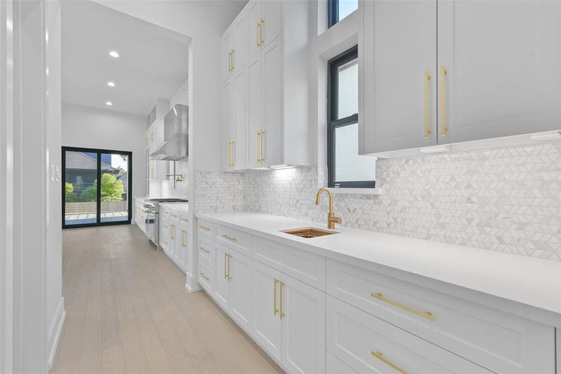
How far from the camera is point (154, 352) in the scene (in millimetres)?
1900

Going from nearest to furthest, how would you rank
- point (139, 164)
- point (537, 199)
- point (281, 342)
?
point (537, 199), point (281, 342), point (139, 164)

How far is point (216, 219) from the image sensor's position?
7.99 ft

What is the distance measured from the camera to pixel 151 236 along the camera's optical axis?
5094 millimetres

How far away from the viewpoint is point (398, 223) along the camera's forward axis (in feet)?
5.43

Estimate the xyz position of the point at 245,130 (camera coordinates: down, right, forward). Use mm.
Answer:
(-574, -352, 2660)

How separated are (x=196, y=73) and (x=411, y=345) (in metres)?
3.14

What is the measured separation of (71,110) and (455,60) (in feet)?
28.4

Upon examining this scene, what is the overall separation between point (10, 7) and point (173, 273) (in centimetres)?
337

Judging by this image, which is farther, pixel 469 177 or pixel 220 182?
pixel 220 182

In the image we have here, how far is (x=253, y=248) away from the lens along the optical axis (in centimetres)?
191

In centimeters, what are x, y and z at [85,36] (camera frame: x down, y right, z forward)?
(-219, -283, 380)

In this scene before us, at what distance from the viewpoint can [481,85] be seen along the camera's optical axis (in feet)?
3.43

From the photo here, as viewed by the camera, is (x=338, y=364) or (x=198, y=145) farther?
(x=198, y=145)

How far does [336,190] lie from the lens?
2018 millimetres

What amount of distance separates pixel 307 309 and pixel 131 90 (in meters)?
6.42

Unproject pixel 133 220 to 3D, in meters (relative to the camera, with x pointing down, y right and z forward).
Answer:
(0.98, -4.33, 7.69)

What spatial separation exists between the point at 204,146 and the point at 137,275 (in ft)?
6.48

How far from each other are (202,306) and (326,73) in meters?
2.50

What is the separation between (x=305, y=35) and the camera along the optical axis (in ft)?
7.49

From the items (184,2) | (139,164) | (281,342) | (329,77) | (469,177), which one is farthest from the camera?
(139,164)

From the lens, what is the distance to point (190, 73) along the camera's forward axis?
3045 millimetres

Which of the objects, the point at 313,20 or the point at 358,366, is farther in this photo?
the point at 313,20
